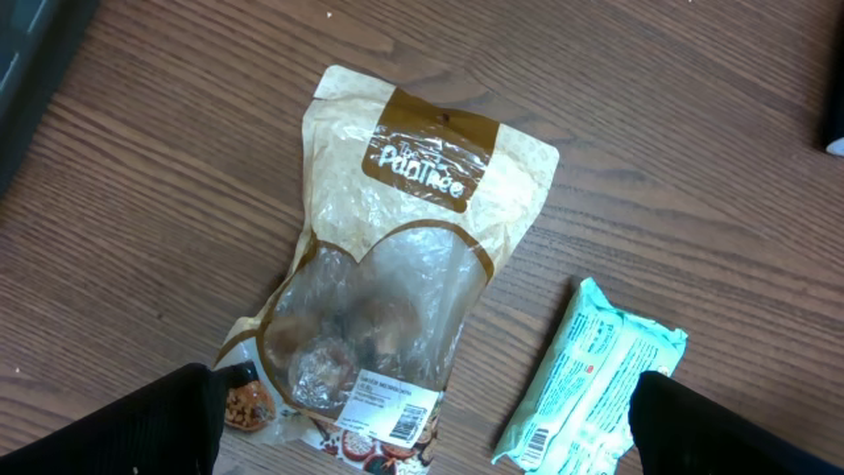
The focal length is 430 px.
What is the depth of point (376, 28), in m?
0.27
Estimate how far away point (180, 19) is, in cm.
26.0
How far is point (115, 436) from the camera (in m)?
0.07
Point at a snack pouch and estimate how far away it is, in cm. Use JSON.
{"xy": [429, 178], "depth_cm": 25.2}
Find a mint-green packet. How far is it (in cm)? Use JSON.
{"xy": [567, 437], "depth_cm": 26.3}
